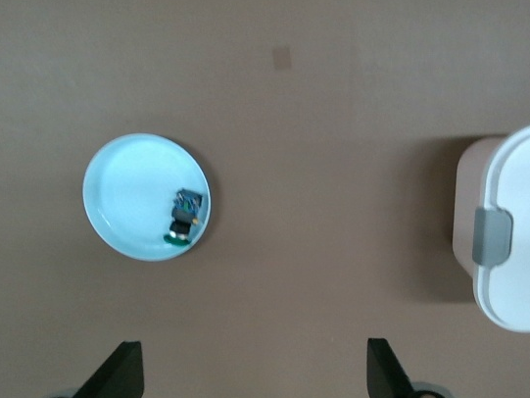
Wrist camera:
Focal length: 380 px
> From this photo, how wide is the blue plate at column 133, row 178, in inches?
7.2
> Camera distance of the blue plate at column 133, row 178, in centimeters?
55.4
